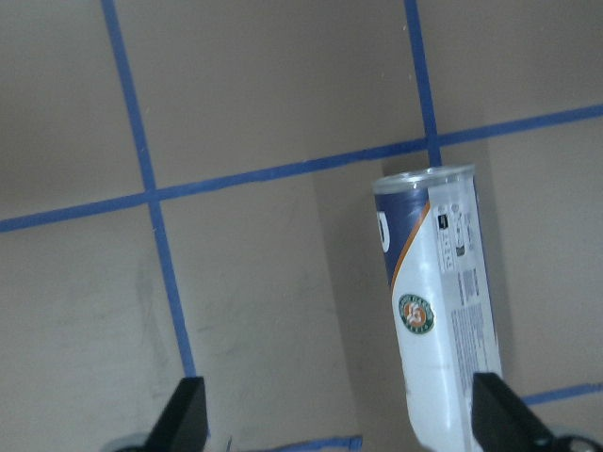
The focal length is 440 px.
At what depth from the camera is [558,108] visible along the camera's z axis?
361 mm

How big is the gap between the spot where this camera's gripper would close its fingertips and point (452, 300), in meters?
0.172

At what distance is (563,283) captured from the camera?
1.243ft

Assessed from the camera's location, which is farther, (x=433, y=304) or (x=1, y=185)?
(x=1, y=185)

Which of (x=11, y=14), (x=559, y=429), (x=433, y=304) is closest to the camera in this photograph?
(x=433, y=304)

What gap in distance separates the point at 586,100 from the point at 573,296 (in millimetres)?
167

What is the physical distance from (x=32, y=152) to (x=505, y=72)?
394 mm

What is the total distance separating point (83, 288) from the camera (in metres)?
0.372

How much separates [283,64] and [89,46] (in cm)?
15.5

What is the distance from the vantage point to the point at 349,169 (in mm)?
365

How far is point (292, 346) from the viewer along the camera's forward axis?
38.1 centimetres

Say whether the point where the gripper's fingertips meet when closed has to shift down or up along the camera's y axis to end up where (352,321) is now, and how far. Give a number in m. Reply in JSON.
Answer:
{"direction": "down", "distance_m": 0.024}

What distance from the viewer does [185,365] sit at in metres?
0.382

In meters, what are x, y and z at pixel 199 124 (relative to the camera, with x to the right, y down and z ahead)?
(-0.085, -0.084, 0.358)

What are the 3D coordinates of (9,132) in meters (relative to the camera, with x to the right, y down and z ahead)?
(-0.240, -0.078, 0.356)

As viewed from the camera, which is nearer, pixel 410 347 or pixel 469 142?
pixel 410 347

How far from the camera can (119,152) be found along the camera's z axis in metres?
0.360

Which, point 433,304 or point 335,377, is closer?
point 433,304

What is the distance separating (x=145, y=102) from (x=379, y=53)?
19.4cm

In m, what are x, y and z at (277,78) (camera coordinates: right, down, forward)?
(-0.021, -0.121, 0.355)

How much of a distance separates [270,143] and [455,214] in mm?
157

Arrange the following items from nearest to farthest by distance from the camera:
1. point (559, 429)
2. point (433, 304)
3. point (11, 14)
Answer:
point (433, 304), point (11, 14), point (559, 429)

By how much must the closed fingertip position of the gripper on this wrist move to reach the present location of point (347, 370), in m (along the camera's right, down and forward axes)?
(0.027, 0.068, 0.224)

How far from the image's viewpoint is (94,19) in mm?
348

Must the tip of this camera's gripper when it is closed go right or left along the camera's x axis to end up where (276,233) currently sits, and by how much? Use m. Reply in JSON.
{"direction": "left", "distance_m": 0.034}

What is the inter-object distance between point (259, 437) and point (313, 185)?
0.749 ft

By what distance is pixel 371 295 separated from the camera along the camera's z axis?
37.8cm
